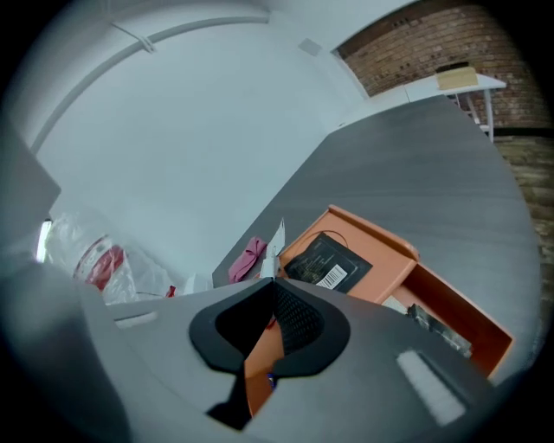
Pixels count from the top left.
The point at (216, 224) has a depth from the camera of 565 mm.
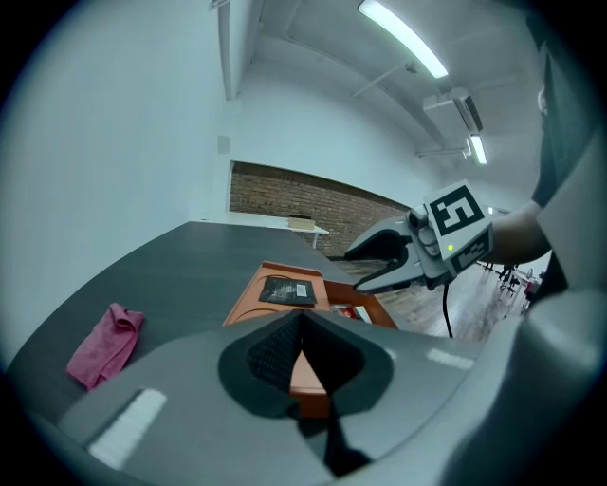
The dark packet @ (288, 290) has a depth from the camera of 236 mm.
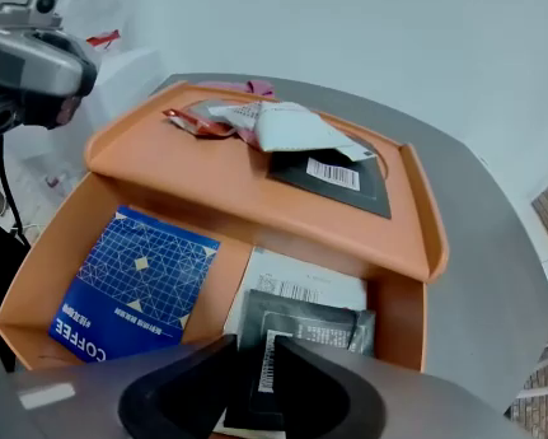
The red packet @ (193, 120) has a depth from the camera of 128 mm.
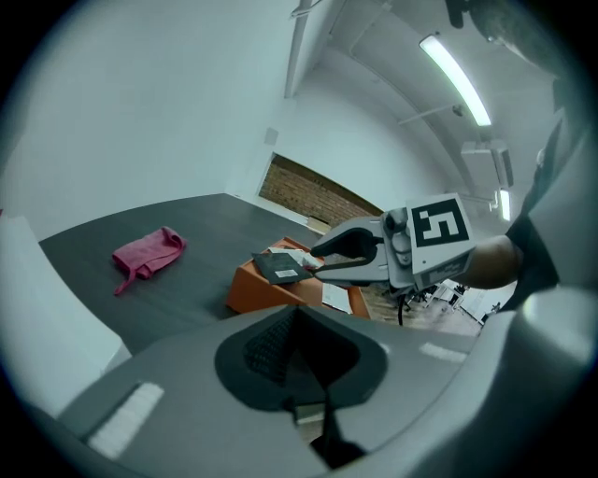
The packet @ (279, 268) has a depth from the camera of 225 mm.
